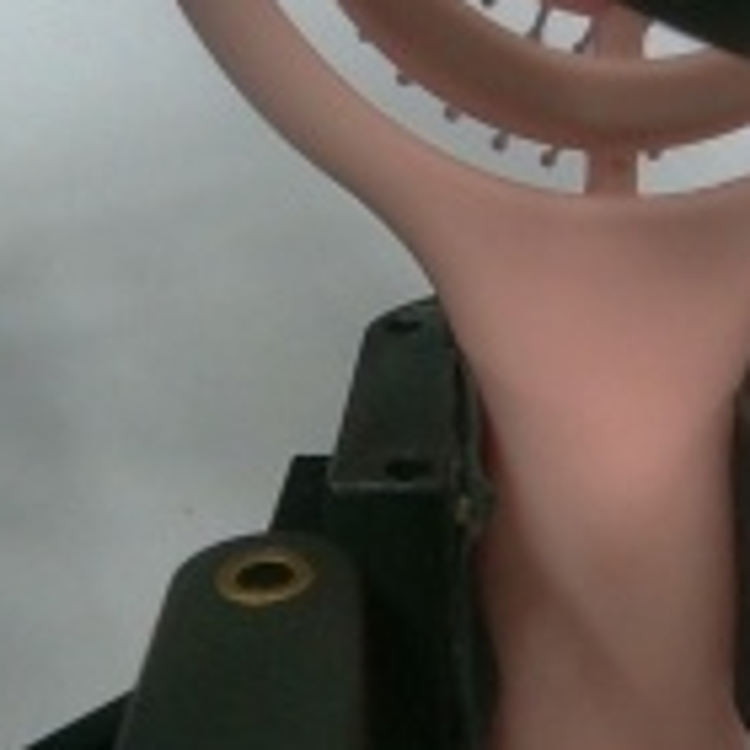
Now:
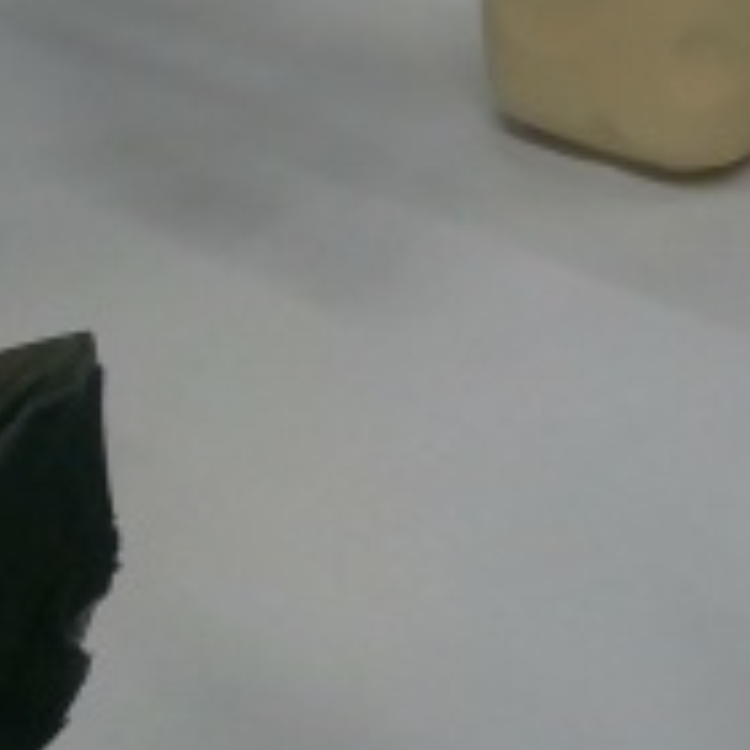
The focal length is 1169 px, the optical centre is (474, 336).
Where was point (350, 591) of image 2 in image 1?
out of view
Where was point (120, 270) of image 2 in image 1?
hidden
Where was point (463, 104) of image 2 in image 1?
out of view
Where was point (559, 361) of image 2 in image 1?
out of view
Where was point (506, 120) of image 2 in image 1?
out of view
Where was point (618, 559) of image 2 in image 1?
out of view
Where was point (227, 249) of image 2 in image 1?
out of view
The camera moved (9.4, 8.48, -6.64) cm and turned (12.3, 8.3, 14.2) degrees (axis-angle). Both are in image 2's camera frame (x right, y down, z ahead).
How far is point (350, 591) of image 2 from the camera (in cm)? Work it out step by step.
In image 1: out of view, so can't triangulate
Depth ~ 20.2 cm
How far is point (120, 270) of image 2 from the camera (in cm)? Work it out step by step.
In image 1: hidden, so can't triangulate
Depth ~ 28.7 cm
